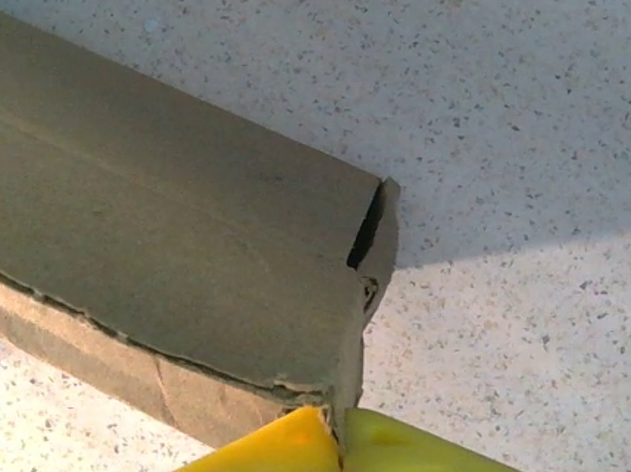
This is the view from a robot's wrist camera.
In this image, the depth of the point at (389, 341) is roughly 10.9 inches.
Measured from the camera, the point at (15, 355) is 12.0 inches away.
From the point at (603, 9) to the point at (386, 11) it is 4.1 inches.
